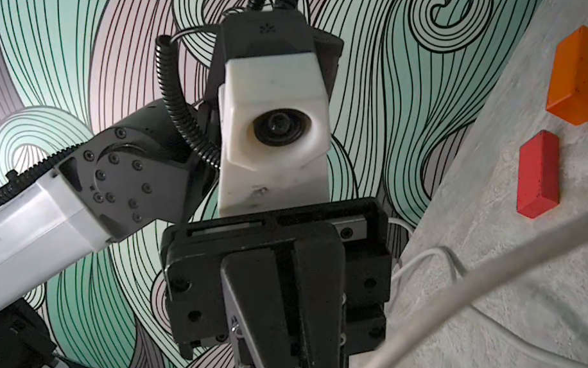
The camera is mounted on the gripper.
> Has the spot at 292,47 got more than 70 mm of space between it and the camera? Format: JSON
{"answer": true}
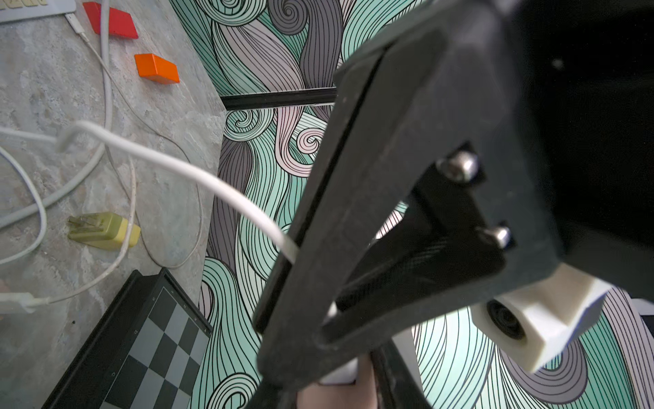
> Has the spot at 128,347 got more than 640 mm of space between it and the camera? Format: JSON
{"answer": false}
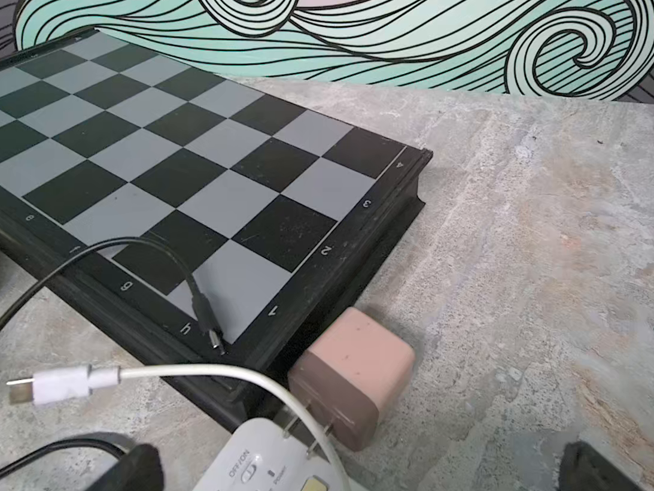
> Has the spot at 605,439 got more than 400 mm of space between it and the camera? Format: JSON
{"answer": false}
